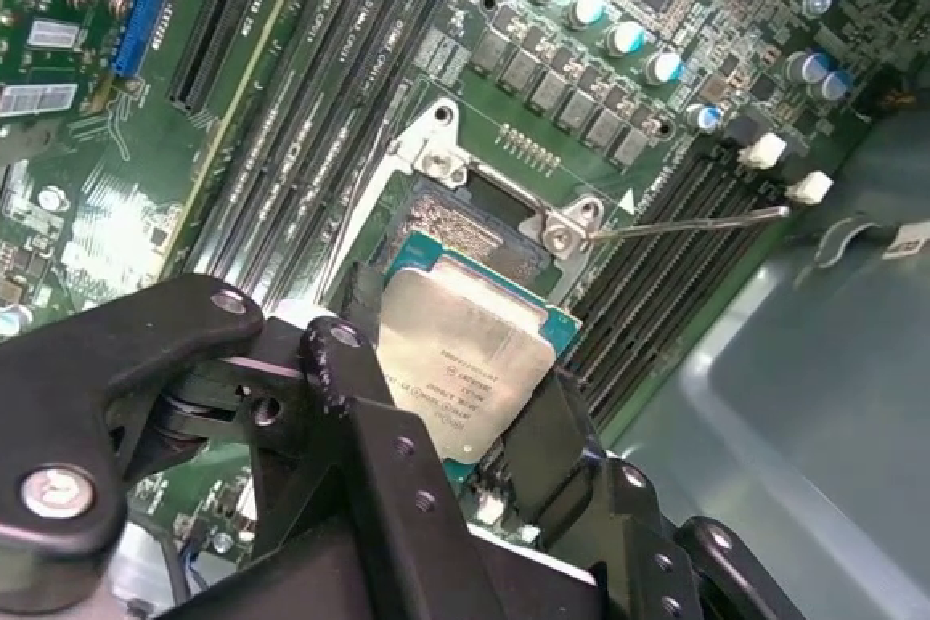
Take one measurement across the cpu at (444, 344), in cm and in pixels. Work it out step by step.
Real size ≈ 4.2 cm
Edges: (383, 299), (525, 404)
Apparent size = √((525 − 383)² + (404 − 299)²) = 177 px
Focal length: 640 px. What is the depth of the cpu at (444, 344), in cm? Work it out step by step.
Distance from the camera = focal length × real size ÷ apparent size = 640 × 4.2 ÷ 177 = 15.2 cm
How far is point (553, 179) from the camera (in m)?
0.204
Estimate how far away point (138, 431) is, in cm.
9.1
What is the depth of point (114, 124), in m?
0.192
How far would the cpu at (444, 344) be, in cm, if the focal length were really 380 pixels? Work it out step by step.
Distance from the camera = focal length × real size ÷ apparent size = 380 × 4.2 ÷ 177 = 9.0 cm
